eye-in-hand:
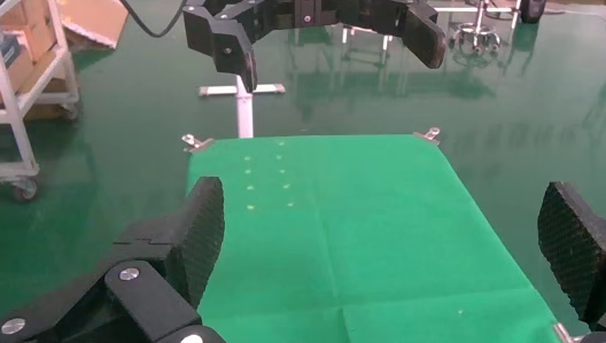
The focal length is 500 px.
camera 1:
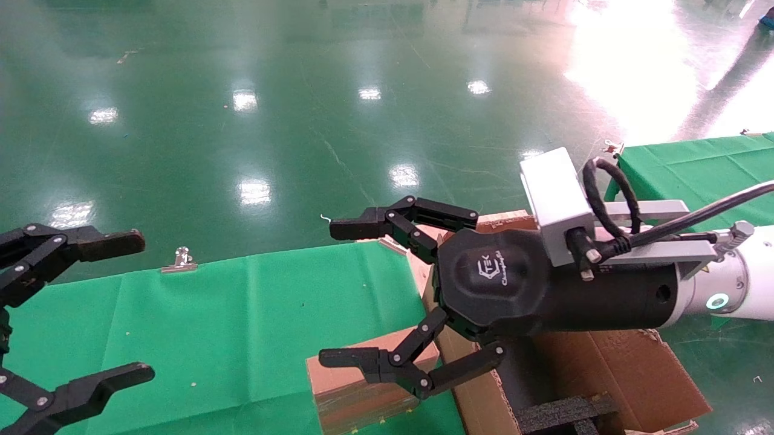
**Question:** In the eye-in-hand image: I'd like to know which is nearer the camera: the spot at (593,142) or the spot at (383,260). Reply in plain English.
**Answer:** The nearer one is the spot at (383,260).

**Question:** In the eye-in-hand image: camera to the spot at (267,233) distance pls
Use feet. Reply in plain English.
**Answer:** Roughly 3.3 feet from the viewpoint.

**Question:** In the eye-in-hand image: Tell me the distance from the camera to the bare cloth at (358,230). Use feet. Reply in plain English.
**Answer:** About 3.2 feet from the camera.

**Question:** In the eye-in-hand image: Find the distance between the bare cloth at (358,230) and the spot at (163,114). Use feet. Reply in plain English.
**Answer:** Straight line: 6.2 feet.

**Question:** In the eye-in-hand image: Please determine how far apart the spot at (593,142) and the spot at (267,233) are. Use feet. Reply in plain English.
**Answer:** Roughly 7.0 feet in a straight line.

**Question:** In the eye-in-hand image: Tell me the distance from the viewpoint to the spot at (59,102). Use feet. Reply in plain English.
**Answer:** Its depth is about 8.5 feet.

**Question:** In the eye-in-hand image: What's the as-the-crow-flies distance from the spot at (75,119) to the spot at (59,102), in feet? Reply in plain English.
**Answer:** They're about 0.4 feet apart.

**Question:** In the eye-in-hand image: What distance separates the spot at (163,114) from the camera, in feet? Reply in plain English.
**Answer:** About 8.6 feet.

